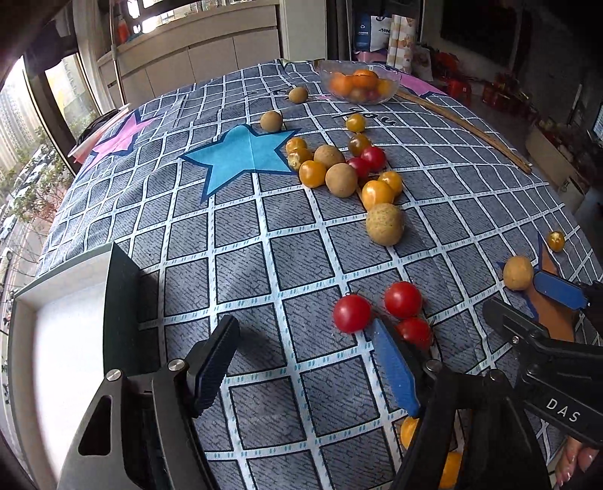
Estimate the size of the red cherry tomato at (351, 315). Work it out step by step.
True size ≈ 2.0 cm
Endpoints: (351, 294), (351, 333)
Size in the image = 333 - 294 = 39 px
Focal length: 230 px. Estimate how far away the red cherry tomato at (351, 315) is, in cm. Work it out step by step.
Depth = focal length · true size / size in the image = 230 · 2.0 / 39 = 11.8 cm
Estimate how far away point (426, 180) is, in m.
0.183
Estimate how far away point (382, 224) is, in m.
0.132
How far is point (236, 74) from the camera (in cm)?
36.4
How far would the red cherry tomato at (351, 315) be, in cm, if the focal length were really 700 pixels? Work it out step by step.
Depth = focal length · true size / size in the image = 700 · 2.0 / 39 = 35.9 cm
